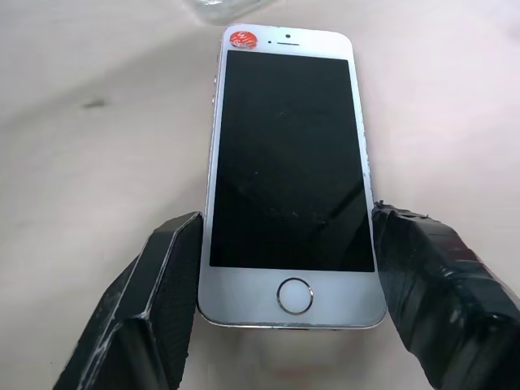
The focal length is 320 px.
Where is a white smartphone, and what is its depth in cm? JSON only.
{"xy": [288, 262], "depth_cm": 9.4}
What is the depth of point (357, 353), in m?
0.091
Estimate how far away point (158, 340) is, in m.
0.061
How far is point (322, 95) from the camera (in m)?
0.123
